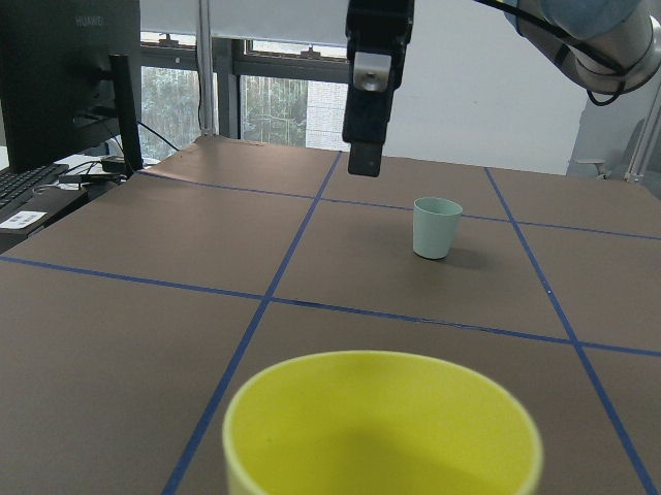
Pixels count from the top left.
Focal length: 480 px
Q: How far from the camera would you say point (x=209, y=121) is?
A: 53.3 in
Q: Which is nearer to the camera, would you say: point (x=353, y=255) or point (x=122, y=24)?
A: Point (x=353, y=255)
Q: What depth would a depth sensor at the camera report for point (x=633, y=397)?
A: 20.6 in
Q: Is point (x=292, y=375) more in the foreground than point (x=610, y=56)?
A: Yes
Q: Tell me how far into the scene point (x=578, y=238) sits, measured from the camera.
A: 35.9 in
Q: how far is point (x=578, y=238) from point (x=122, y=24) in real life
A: 43.5 in
